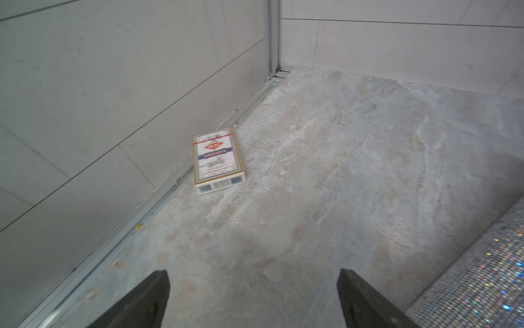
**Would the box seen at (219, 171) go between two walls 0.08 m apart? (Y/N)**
Y

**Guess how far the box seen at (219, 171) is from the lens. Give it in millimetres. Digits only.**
213

